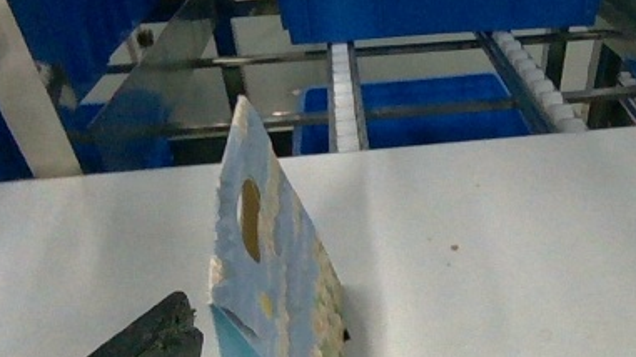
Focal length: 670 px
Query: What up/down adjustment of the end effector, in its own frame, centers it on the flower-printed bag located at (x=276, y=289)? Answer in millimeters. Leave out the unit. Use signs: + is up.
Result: -122
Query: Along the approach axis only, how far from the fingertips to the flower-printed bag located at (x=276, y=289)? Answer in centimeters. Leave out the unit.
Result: 14.9
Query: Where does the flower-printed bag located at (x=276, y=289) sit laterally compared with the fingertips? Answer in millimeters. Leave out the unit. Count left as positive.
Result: 73
